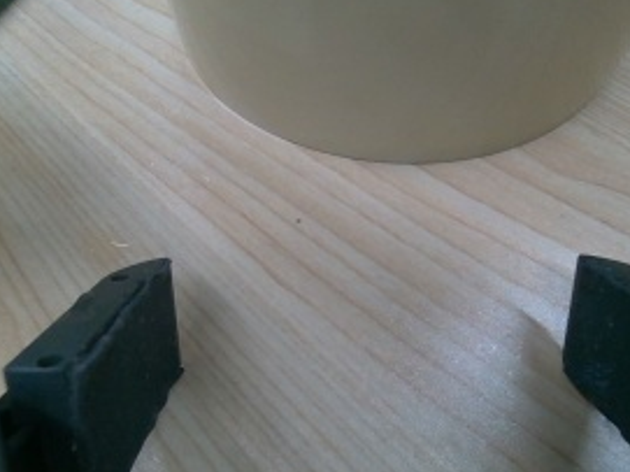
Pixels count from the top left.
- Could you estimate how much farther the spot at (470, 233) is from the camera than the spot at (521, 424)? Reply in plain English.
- It's 22 mm deeper.
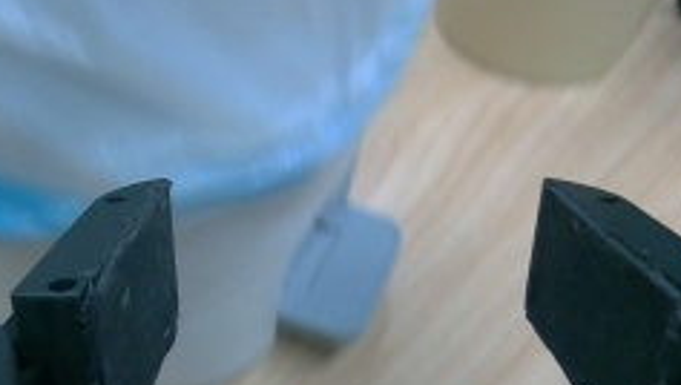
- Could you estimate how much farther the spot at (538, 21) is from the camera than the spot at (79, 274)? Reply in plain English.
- It's 318 mm deeper.
